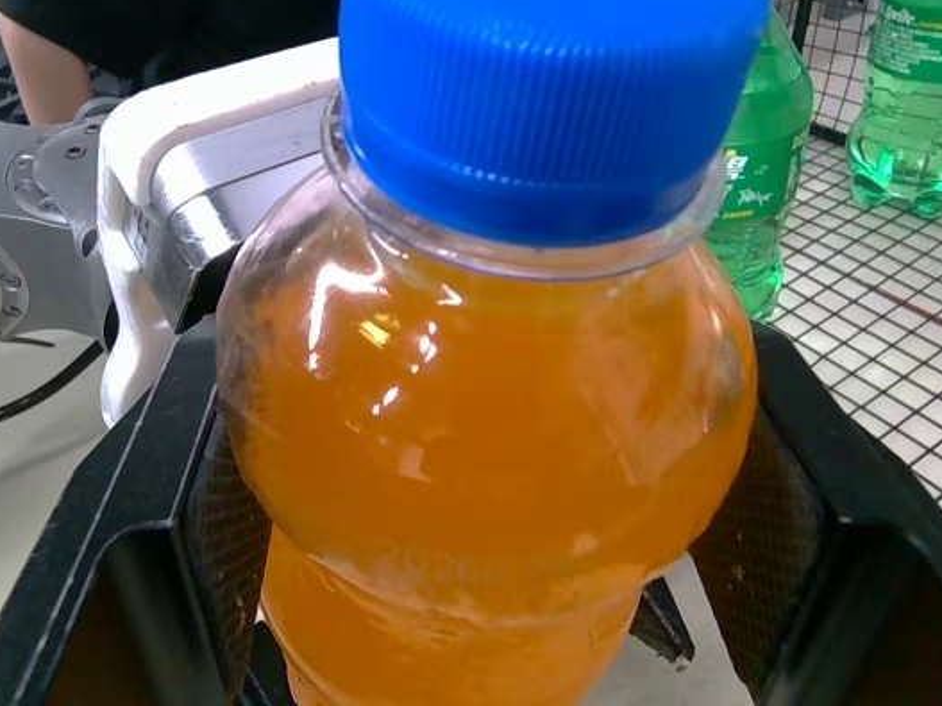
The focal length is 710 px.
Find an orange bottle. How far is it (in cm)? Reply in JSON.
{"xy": [485, 353], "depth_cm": 5.7}
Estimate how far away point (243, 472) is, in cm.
6.7
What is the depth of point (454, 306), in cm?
5.7
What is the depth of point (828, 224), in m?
0.346
